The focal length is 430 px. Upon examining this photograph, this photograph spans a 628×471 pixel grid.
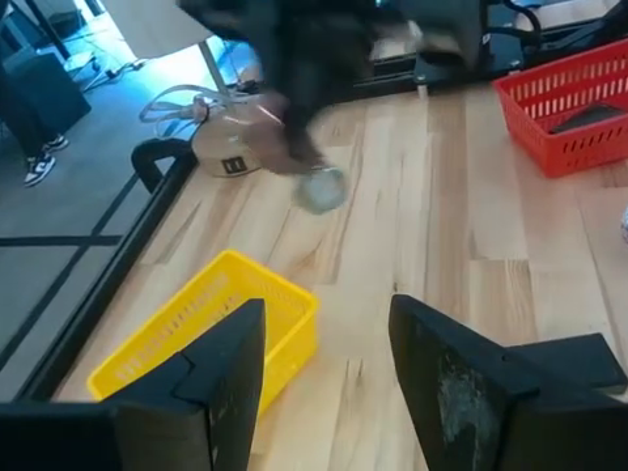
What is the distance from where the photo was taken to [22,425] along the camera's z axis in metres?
0.033

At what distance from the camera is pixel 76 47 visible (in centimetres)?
398.3

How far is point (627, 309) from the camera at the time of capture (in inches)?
11.64

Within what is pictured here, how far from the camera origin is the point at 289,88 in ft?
0.811

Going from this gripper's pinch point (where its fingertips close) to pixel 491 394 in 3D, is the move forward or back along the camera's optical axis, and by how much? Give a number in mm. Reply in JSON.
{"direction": "back", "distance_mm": 47}

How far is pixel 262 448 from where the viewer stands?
294 millimetres

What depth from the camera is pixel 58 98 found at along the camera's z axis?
3.202 m

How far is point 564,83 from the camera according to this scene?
1.431 ft

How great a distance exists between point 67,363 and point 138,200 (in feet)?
6.594

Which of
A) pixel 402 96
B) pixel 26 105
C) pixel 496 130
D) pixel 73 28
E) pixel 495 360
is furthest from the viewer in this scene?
pixel 73 28

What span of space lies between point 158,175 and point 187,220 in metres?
0.144

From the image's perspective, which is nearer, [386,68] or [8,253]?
[386,68]

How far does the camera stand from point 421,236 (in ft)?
1.287

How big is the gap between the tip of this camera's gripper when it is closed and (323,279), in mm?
279

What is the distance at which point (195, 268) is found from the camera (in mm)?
445

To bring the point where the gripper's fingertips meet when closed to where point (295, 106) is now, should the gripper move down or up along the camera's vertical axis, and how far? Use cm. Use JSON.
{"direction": "up", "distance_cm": 9.5}

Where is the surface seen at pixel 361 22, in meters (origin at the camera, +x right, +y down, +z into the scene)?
(0.026, -0.115, 0.231)

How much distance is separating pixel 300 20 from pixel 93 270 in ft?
6.513

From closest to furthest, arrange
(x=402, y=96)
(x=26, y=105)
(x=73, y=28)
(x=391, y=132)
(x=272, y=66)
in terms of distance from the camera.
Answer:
(x=272, y=66) < (x=391, y=132) < (x=402, y=96) < (x=26, y=105) < (x=73, y=28)

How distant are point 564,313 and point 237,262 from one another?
25.0 centimetres

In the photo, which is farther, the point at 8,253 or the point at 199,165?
the point at 8,253

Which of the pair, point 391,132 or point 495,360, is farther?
point 391,132

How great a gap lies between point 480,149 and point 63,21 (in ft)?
16.123

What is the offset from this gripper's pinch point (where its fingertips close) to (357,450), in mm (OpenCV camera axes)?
(24, 121, 167)

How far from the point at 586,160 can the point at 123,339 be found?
0.458m

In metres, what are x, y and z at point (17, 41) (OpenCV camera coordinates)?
(-2.365, -1.553, 3.248)

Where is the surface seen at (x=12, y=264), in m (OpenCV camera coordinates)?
(-1.613, 0.157, 2.170)
